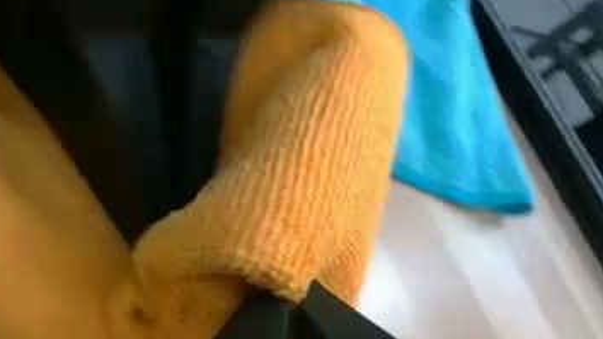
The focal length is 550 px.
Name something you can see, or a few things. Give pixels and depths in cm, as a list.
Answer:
- thick roll (302, 125): 11.2 cm

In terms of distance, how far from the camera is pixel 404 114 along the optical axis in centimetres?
25.5

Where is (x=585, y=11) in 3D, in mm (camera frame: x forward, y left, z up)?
(2784, -1328, 742)

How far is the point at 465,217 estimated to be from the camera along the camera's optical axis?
0.265m

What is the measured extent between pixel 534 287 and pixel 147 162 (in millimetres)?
217

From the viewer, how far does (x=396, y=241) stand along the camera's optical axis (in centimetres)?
21.9

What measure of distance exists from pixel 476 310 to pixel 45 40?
0.618 ft

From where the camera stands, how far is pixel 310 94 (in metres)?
0.117

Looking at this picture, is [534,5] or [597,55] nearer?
[597,55]

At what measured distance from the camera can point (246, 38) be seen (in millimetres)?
132

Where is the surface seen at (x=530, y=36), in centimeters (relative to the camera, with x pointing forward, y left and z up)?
(355.4, -138.0, 80.1)

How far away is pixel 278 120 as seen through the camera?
0.114 m

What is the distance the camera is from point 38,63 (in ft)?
0.388

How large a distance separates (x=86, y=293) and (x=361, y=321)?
0.062 m

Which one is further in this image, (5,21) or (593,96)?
(593,96)

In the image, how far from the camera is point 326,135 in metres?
0.112

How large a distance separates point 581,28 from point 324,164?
3.093 meters

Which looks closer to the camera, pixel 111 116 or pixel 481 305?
pixel 111 116
